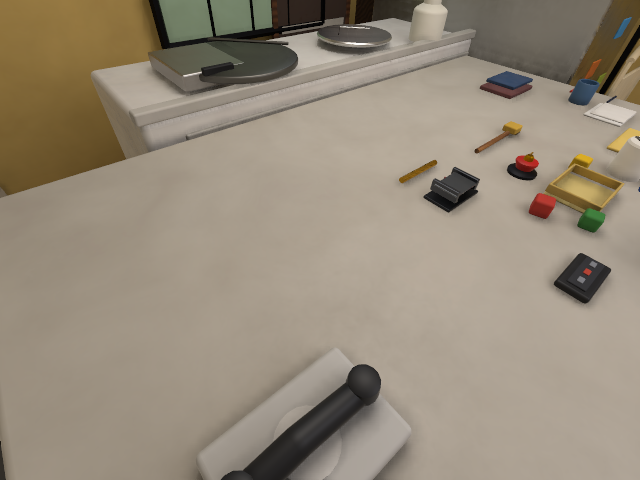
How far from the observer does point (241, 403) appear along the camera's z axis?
611 mm

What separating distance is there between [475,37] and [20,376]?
2.866 meters

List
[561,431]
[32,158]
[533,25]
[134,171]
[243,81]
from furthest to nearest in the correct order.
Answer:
[32,158] → [533,25] → [243,81] → [134,171] → [561,431]

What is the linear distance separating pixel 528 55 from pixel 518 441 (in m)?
2.358

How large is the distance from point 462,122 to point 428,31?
85.5 centimetres

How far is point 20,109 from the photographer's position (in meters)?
1.993

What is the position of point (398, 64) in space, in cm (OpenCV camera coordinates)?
(45.5, -101.8, 190.5)

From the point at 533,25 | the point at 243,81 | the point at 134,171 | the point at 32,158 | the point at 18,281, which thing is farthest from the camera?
the point at 32,158

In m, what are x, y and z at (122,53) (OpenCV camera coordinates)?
(-1.300, -1.228, 2.163)

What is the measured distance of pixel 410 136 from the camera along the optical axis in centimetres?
138.2

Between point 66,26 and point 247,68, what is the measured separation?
1.363 metres

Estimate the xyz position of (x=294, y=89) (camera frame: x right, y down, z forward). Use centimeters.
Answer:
(-12.0, -70.5, 154.0)

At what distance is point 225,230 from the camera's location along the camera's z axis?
94.2cm

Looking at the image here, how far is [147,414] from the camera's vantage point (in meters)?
0.593

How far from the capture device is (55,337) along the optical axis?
0.694 m

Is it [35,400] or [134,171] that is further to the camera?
[134,171]

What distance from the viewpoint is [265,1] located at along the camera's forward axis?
8.016 feet

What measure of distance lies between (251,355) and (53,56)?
7.694 ft

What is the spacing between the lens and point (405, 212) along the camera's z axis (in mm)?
1023

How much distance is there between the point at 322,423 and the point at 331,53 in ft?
6.355

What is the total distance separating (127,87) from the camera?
1441 millimetres

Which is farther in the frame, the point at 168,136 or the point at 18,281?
the point at 168,136
